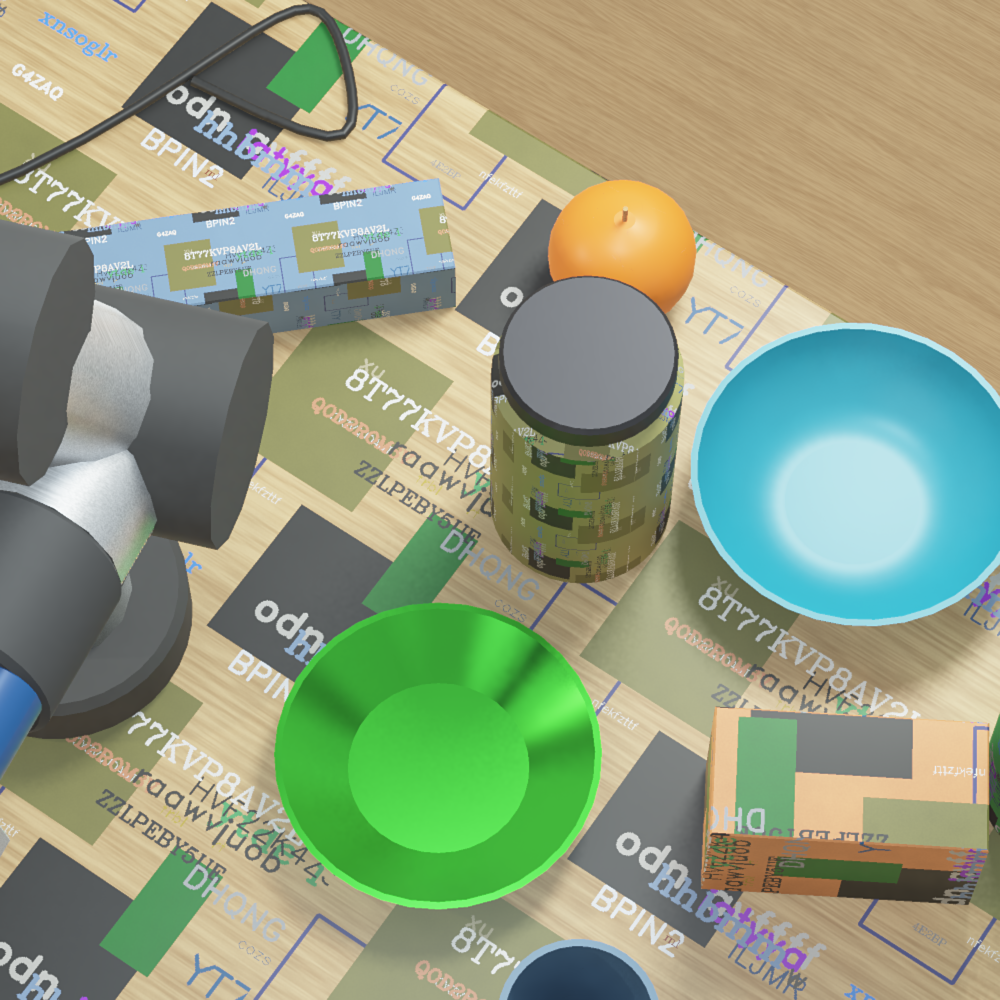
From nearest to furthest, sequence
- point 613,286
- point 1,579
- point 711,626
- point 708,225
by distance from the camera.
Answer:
point 1,579
point 613,286
point 711,626
point 708,225

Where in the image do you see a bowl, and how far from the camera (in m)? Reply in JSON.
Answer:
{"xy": [853, 474], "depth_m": 1.660}

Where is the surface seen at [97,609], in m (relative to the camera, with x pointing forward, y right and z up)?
(1.353, -0.152, -0.041)

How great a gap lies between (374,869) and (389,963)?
41mm

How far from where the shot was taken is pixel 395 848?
5.179ft

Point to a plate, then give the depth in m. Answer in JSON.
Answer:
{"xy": [438, 755], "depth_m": 1.599}

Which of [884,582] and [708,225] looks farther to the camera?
[708,225]

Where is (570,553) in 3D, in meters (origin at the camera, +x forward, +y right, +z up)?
(1.604, 0.031, -0.024)

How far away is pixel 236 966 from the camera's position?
156.1cm

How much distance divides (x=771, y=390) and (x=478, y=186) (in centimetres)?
18.2

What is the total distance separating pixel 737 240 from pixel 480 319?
31.76 inches

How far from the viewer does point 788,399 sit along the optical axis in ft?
5.463

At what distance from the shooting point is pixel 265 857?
1.583 meters

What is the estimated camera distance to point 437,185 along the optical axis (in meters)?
1.684

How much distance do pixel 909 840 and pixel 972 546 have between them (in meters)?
0.175

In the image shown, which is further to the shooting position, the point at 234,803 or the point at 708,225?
the point at 708,225

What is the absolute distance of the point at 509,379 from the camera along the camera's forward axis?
4.962 ft

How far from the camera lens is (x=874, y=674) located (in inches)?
63.83

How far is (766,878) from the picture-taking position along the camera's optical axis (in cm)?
155.9
